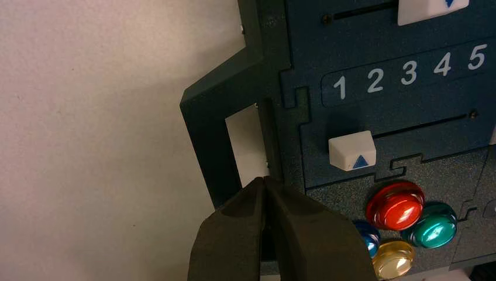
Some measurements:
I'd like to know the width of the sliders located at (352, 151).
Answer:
1.9 cm, roughly.
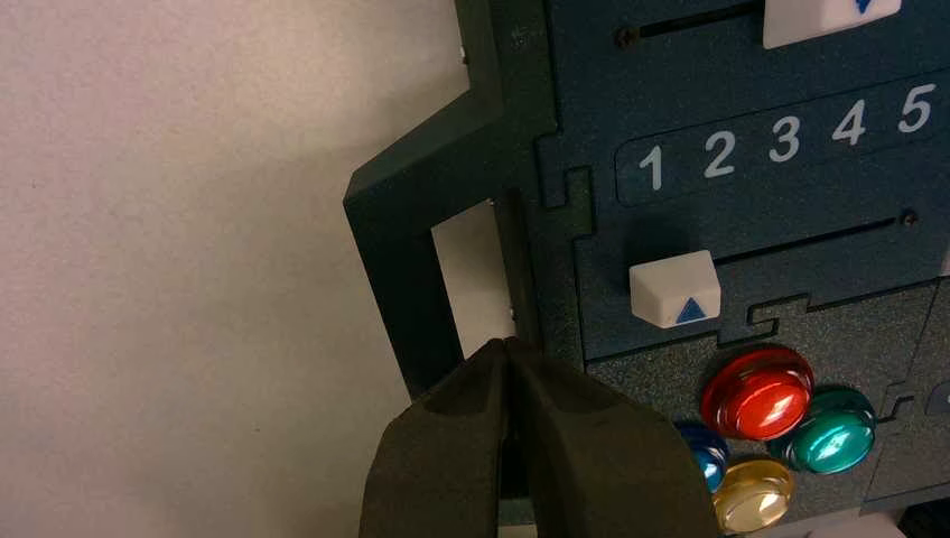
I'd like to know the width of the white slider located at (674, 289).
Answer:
2.0 cm, roughly.
